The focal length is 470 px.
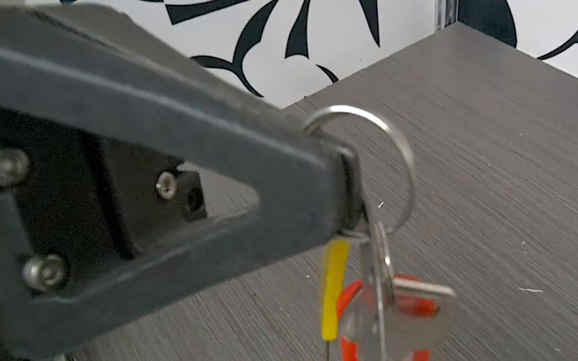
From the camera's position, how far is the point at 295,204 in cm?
8.6

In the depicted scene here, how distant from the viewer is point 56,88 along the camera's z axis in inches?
3.58

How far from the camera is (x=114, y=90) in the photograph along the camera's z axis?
0.293ft

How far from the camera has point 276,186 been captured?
3.40 inches

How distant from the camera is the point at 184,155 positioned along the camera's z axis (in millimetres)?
90

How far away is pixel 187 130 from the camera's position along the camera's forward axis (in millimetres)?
88

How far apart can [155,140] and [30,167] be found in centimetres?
2.8

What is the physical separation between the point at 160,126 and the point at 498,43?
77.7cm

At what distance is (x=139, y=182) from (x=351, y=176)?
0.192ft

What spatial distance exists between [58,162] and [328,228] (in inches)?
2.25

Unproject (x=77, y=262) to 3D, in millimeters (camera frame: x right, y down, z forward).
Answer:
(-44, 17, 110)

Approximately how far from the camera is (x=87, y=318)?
0.106 metres

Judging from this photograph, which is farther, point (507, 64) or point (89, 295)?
point (507, 64)

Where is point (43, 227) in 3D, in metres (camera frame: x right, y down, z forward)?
(-0.047, 0.010, 0.105)

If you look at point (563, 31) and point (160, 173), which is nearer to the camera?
point (160, 173)

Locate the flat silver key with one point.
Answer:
[408,322]

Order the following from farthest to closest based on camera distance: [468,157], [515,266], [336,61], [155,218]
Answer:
[336,61] > [468,157] > [515,266] > [155,218]

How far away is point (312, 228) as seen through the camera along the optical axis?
0.087 m

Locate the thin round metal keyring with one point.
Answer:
(408, 157)
